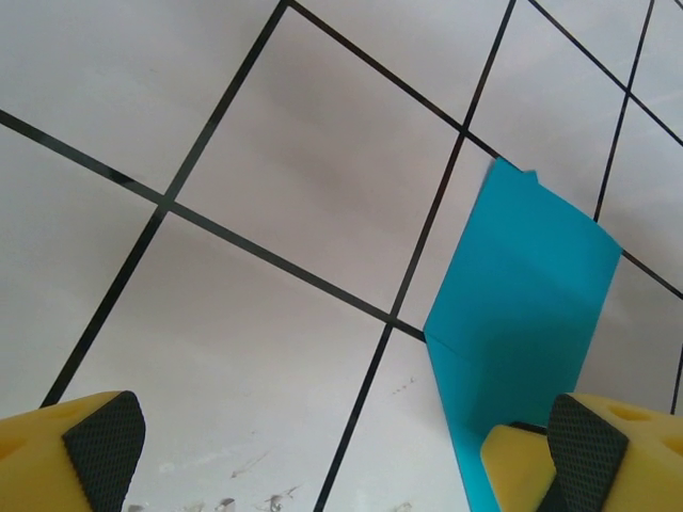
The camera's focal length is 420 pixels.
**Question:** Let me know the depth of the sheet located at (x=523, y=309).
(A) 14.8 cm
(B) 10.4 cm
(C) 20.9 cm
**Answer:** (C)

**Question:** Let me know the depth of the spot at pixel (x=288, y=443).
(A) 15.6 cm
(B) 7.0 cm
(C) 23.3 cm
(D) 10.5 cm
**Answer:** (A)

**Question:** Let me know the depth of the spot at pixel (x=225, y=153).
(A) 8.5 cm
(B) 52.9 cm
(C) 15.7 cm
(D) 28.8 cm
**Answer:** (C)

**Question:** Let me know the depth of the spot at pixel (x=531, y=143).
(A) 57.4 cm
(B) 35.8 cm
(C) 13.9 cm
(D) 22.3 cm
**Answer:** (D)

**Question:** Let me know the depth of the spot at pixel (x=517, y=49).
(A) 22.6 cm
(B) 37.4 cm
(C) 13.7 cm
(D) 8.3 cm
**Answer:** (A)

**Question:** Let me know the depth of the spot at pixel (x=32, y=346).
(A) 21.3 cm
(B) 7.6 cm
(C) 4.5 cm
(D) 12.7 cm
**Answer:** (D)

